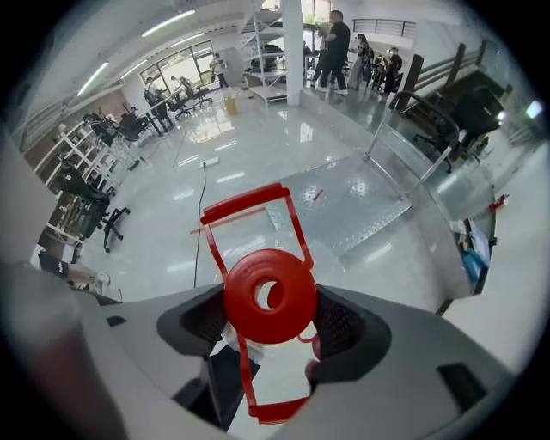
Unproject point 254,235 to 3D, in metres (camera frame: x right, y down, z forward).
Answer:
(-0.139, 0.090, 0.932)

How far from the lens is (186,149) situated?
5.275 ft

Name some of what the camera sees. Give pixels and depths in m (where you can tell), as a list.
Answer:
- round red cap [269,296]
- cart [362,201]: 0.771 m

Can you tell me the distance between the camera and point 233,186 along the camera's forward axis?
1.154 metres

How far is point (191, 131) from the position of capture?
1918 mm

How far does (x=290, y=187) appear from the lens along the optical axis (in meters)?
0.853

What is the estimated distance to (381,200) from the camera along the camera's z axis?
76.4 cm

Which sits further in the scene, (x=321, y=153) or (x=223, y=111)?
(x=223, y=111)

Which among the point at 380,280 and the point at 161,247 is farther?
the point at 161,247

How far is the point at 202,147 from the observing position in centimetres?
156.2

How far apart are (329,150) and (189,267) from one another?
1.768 meters

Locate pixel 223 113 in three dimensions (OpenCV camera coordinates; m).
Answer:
(-1.071, -2.304, 2.158)

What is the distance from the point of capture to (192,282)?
0.811m

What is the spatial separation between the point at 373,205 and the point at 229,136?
1930 millimetres

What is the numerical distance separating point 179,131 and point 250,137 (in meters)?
1.934

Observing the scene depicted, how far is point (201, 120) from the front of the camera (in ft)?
6.978

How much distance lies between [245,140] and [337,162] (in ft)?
3.940

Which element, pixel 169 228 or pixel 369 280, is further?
pixel 169 228
